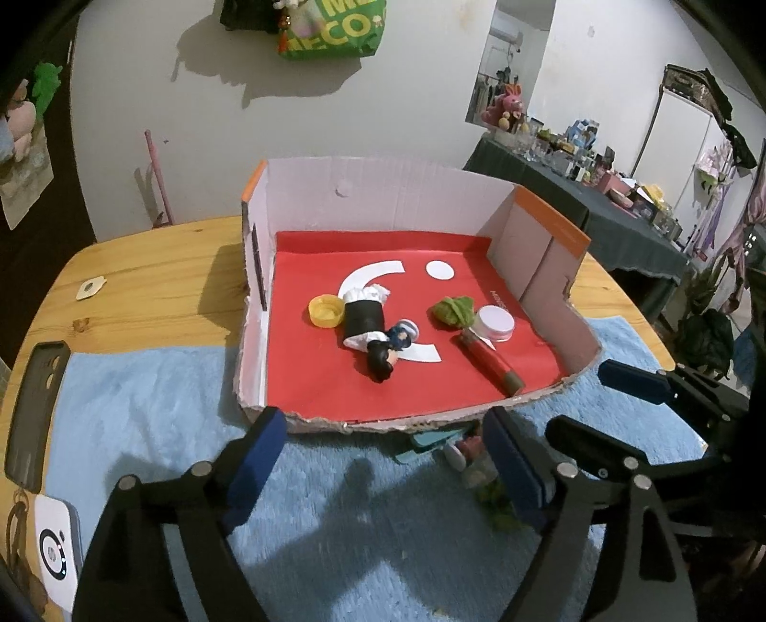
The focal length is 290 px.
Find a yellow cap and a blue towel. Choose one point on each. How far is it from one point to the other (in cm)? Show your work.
Yellow cap: pixel (327, 310), depth ≈ 24.4 cm
Blue towel: pixel (144, 402), depth ≈ 16.4 cm
Gap in the image plane ≈ 15.3 cm
Depth gap = 24.4 - 16.4 = 8.0 cm
Straight-line distance = √(gap in the image plane² + depth gap²) = √(15.3² + 8.0²) = 17.3 cm
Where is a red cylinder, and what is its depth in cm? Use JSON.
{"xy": [489, 358], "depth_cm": 22.6}
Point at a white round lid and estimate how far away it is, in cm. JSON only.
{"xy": [496, 323], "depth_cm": 25.6}
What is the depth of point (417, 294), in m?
0.29
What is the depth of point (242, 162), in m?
0.93
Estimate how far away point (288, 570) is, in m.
0.12
